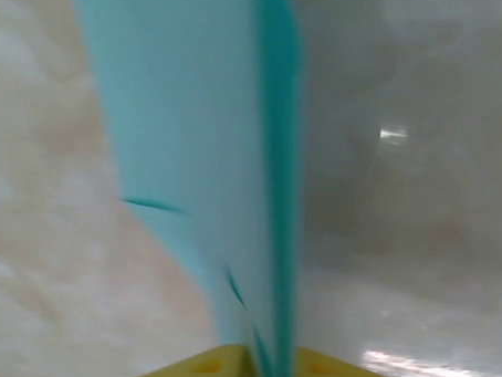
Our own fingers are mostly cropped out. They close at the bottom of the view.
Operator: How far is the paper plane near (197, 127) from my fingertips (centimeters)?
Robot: The paper plane near (197, 127) is 6.5 centimeters away.
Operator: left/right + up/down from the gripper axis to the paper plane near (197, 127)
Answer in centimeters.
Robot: Move the gripper 1.9 centimeters to the left and 3.9 centimeters up.
